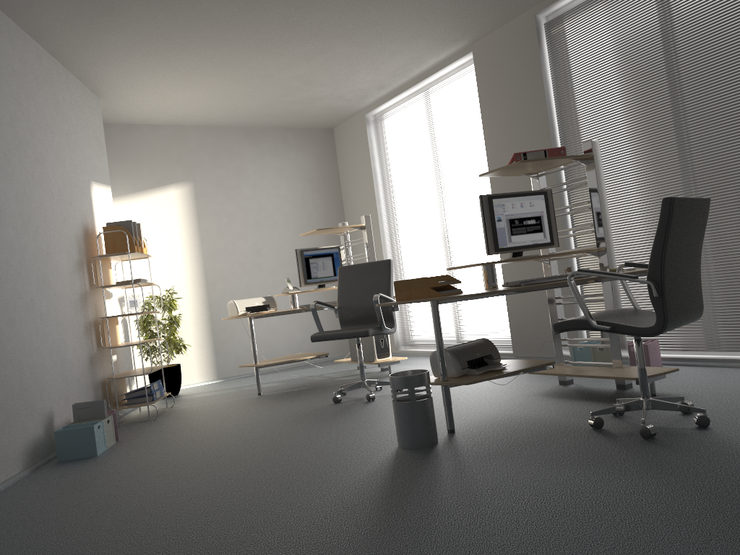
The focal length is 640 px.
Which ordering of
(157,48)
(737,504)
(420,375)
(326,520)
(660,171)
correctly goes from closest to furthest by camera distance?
(737,504), (326,520), (420,375), (660,171), (157,48)

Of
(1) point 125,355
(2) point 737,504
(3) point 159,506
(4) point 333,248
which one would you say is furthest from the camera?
(4) point 333,248

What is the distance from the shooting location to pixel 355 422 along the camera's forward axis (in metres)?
4.05

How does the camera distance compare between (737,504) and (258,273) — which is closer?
(737,504)

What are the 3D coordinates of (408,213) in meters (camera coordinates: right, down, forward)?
(0.44, -0.73, 7.31)

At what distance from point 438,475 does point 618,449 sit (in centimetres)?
79

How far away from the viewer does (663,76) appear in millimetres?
4537

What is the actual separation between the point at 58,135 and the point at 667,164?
4590 mm

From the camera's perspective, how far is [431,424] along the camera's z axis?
3.23 m

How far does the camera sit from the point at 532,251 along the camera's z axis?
5.66 metres

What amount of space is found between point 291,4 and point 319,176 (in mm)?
3602

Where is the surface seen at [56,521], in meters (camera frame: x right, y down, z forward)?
(-1.36, 1.06, 2.78)

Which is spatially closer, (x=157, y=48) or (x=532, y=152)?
(x=532, y=152)

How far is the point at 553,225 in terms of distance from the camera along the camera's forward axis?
4.09 meters

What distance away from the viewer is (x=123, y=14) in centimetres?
456

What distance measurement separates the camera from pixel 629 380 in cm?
398

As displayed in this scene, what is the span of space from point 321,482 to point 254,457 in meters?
0.76

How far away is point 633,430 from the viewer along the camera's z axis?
3022 millimetres

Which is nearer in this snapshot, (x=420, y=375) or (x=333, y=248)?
(x=420, y=375)

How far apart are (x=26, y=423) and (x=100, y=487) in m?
0.98

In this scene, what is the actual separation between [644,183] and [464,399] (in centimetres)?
209

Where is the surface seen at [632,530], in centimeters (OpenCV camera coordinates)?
(79, 76, 192)

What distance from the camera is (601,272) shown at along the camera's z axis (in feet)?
9.57
